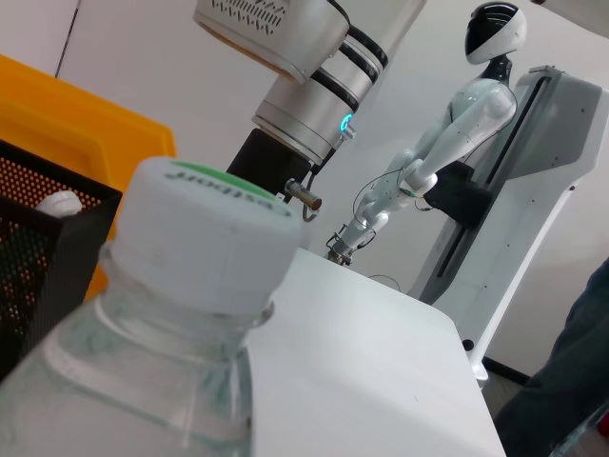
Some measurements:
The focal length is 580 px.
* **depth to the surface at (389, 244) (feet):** 7
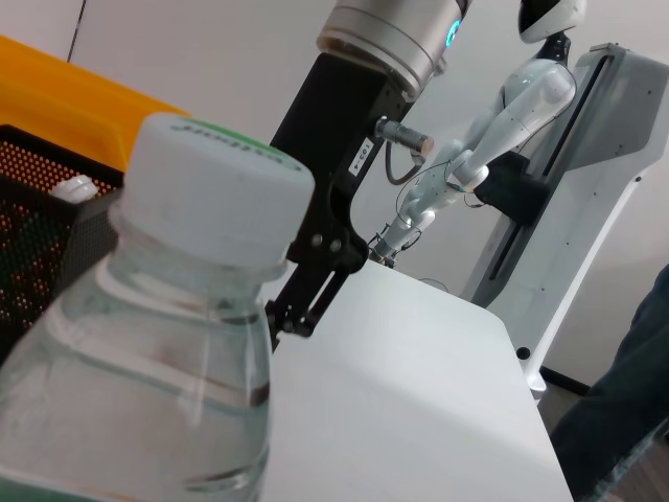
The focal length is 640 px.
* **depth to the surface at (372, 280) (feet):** 2
